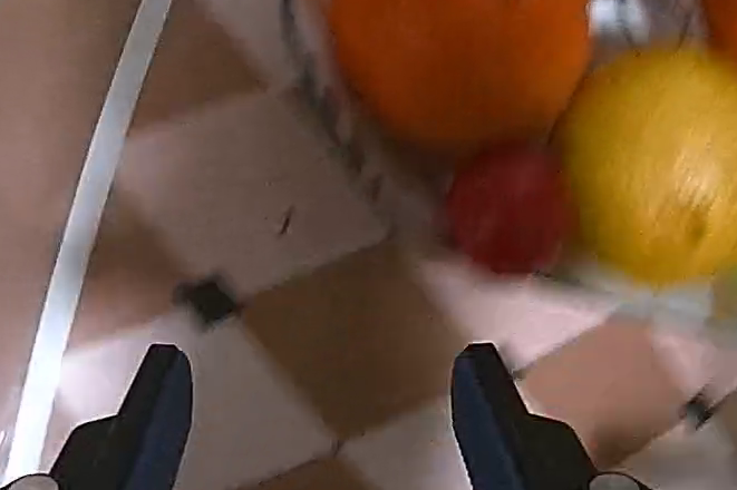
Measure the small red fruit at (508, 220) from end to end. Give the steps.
Real span ≈ 2.9 cm
Edges: (490, 149), (523, 278)
Span in the image = √((523 − 490)² + (278 − 149)²) = 133 px
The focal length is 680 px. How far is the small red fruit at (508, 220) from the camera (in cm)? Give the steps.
Depth = focal length × real span / span in the image = 680 × 2.9 / 133 = 14.8 cm
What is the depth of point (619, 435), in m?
0.193
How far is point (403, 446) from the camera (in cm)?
18.1
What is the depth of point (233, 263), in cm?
17.9
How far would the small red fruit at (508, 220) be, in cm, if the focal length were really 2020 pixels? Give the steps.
Depth = focal length × real span / span in the image = 2020 × 2.9 / 133 = 44.0 cm
